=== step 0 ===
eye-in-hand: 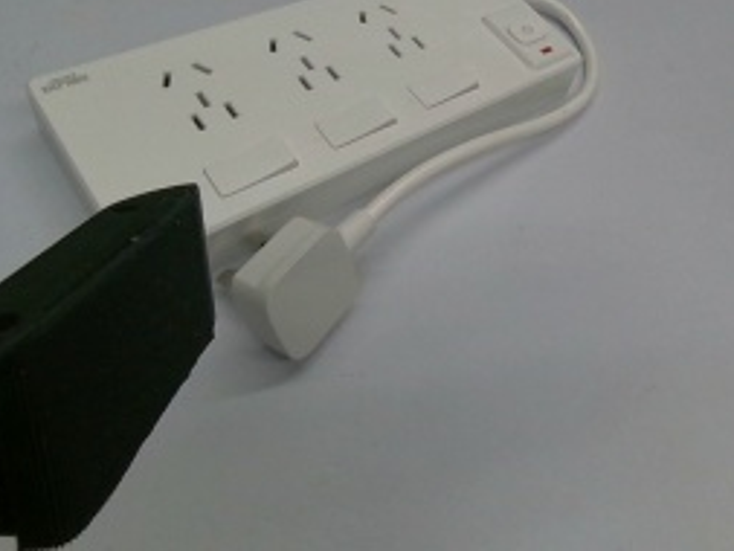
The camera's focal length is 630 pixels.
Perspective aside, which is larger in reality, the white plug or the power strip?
the power strip
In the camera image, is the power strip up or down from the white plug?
up
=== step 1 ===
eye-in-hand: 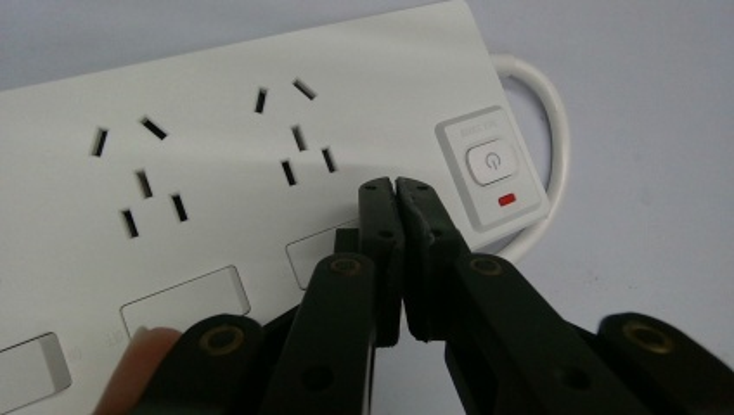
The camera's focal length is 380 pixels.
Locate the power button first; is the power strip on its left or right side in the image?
left
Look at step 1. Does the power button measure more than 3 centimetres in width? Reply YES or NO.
NO
